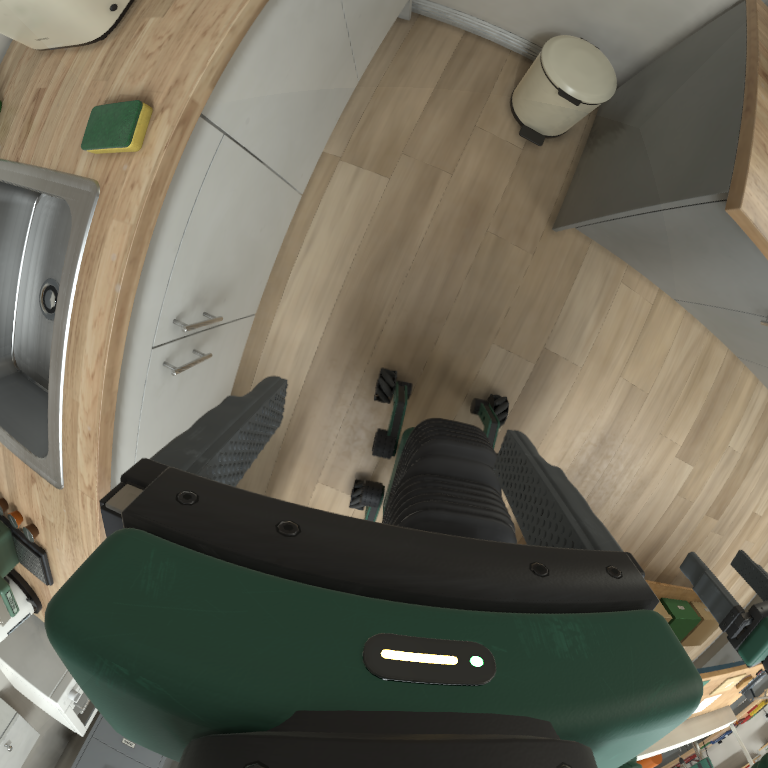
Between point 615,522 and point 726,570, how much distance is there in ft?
4.910

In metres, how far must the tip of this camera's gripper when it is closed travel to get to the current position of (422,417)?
1.232

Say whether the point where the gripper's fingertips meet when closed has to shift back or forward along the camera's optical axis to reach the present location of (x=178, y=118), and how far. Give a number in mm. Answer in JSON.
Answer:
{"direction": "forward", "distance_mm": 153}

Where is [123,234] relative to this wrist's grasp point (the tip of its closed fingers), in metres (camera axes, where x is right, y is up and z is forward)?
(-0.341, 0.214, 0.195)

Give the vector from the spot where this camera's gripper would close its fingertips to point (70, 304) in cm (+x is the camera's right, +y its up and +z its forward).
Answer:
(-45.5, 13.5, 21.9)

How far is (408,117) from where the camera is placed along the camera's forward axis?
1099mm

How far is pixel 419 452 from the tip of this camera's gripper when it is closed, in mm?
736

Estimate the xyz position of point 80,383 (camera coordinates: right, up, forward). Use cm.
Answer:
(-45.4, 0.1, 43.9)

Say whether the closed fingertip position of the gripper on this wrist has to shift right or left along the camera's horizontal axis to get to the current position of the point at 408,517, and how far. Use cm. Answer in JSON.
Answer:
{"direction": "right", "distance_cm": 4.5}

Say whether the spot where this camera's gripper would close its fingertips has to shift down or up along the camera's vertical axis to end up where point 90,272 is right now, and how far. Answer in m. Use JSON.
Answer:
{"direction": "up", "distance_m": 0.174}

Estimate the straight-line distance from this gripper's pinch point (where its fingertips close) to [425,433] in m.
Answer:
0.782

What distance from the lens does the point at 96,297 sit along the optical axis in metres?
0.403

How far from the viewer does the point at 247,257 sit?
886 millimetres

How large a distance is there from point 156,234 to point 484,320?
1.081 meters

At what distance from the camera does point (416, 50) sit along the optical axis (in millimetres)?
1012

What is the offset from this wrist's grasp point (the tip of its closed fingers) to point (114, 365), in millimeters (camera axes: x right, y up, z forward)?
(-396, 48, 267)

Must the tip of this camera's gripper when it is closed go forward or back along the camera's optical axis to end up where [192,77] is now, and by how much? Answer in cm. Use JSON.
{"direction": "forward", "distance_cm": 13.7}

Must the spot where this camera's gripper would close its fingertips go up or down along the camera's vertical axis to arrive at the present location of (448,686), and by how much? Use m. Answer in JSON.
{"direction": "down", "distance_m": 0.018}

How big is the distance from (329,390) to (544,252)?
3.075 ft

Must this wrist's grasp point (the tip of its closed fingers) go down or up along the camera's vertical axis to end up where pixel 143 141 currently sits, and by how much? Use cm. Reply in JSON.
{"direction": "up", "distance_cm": 33.2}
